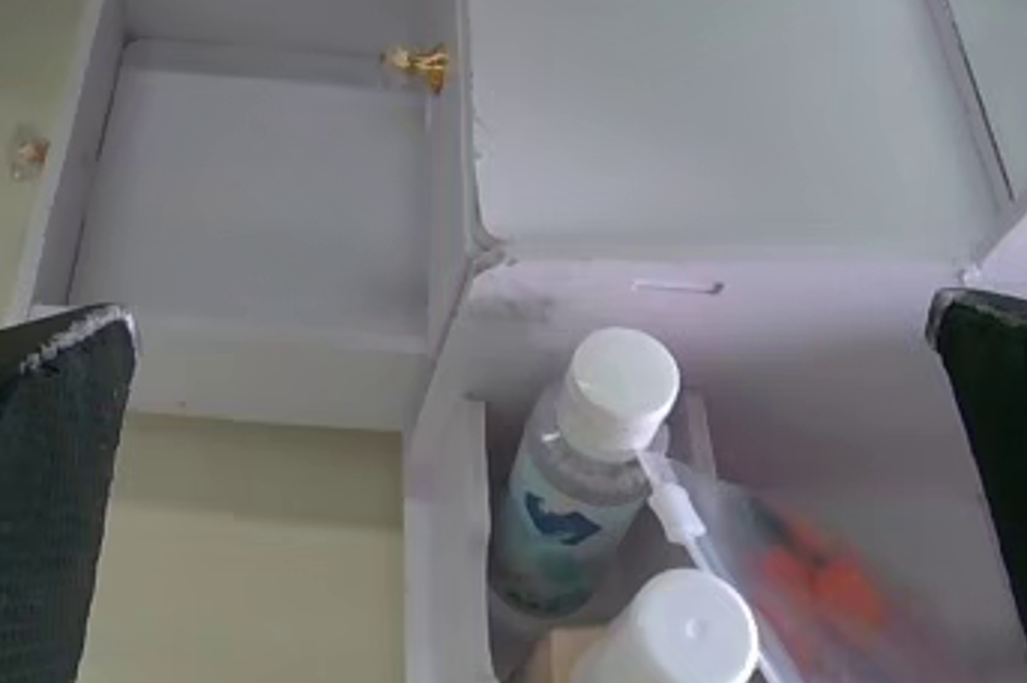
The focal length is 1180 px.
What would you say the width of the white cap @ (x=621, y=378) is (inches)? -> 0.8
